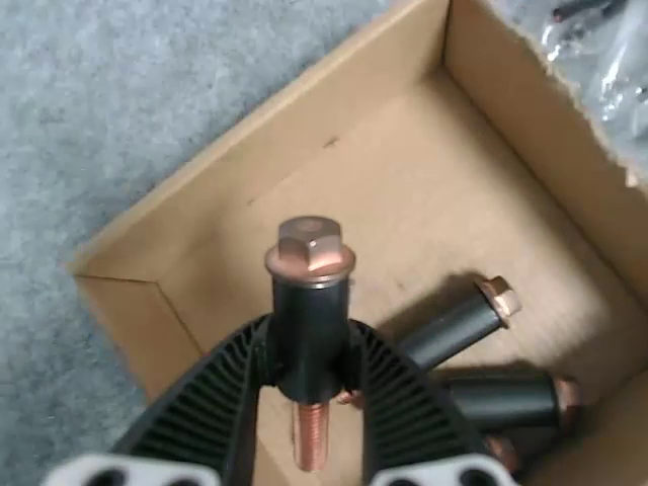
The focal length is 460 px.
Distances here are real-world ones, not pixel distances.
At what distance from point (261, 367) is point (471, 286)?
0.099 meters

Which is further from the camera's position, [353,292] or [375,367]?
[353,292]

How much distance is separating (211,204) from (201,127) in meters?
0.056

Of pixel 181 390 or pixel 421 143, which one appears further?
pixel 421 143

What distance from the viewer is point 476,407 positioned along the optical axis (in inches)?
6.32

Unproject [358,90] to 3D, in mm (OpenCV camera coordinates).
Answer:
(8, -56, 166)

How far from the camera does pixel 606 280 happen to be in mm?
175

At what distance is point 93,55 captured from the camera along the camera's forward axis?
22.0cm

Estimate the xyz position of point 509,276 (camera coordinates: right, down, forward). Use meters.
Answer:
(0.068, 0.013, 0.179)

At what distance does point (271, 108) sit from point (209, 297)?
88 millimetres

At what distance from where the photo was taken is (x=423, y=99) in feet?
0.631

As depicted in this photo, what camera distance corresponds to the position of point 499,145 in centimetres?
18.6

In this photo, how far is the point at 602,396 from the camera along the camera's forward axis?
16.9 centimetres

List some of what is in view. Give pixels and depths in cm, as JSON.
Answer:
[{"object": "open cardboard box", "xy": [233, 161], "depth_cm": 15.6}, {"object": "copper bolt", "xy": [309, 254], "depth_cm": 10.8}, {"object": "black sleeve", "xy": [307, 338], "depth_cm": 11.4}]

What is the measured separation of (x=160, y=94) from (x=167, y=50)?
22 millimetres

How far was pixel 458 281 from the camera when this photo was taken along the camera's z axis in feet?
0.596

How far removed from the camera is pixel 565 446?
0.529ft

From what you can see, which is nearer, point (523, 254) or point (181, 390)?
point (181, 390)
